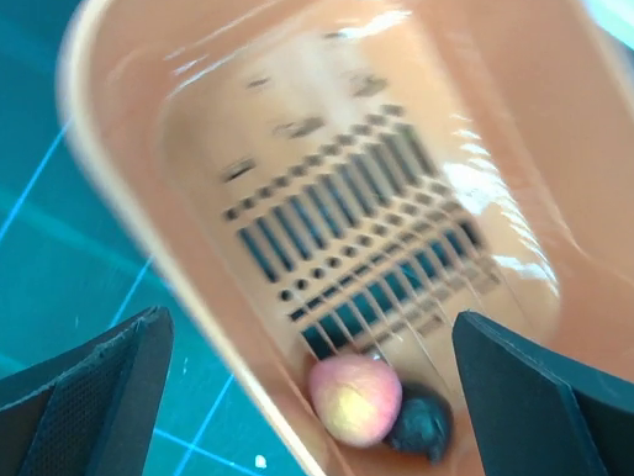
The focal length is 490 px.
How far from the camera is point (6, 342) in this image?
0.366 metres

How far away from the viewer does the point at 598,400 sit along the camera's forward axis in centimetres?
7.5

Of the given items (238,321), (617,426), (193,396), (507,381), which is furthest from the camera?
(193,396)

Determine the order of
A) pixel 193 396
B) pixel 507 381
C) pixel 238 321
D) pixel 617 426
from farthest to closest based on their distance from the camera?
pixel 193 396, pixel 238 321, pixel 507 381, pixel 617 426

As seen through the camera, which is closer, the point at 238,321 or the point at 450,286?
the point at 238,321

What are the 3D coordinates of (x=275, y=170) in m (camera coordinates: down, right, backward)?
(-0.052, -0.032, -0.384)

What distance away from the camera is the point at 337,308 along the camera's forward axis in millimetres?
394

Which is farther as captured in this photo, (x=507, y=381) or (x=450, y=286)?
(x=450, y=286)

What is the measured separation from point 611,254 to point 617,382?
0.320 meters

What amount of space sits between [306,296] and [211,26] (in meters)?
0.209

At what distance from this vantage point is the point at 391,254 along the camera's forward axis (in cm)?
40.1

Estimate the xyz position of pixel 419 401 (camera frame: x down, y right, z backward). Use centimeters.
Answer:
(12.8, 8.0, -37.1)

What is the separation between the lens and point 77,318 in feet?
1.232

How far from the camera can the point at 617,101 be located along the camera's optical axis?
0.981 feet

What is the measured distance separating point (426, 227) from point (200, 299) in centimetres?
22.6

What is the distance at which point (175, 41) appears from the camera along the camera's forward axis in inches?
12.47

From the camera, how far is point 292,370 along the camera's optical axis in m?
0.384

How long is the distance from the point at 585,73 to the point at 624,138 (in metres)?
0.049

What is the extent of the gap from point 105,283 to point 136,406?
288mm

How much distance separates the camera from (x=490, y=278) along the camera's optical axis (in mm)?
415

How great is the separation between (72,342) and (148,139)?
168 mm

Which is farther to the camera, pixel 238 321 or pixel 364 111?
pixel 364 111

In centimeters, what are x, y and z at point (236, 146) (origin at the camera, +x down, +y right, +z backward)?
(-7.0, -6.2, -37.7)
